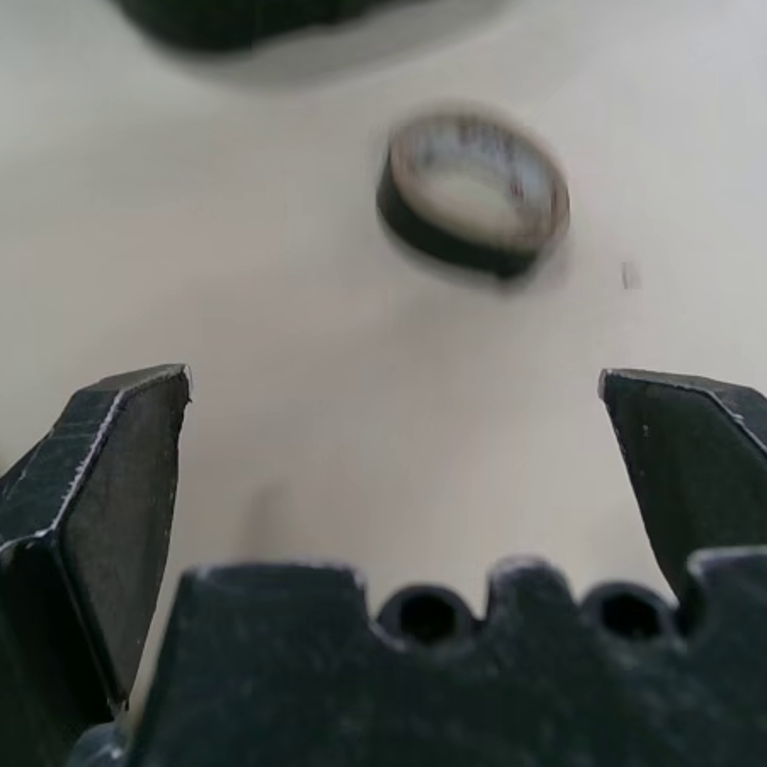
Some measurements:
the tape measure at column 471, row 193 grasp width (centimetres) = 5
